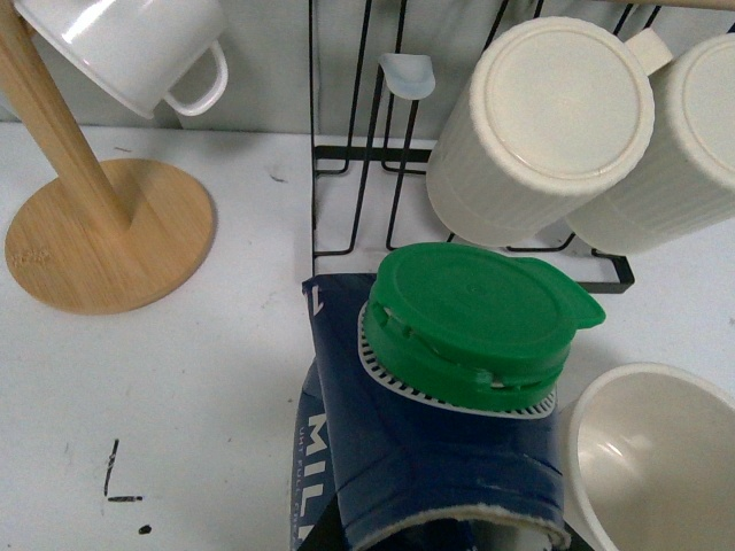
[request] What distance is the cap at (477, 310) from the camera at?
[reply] around 7.2 cm
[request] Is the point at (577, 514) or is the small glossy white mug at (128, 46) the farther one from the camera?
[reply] the small glossy white mug at (128, 46)
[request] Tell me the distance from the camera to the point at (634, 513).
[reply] around 24.0 cm
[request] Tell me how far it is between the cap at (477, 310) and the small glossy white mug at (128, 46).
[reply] around 20.7 cm
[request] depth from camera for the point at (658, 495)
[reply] around 23.7 cm
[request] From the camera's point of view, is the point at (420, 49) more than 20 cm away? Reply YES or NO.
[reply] YES
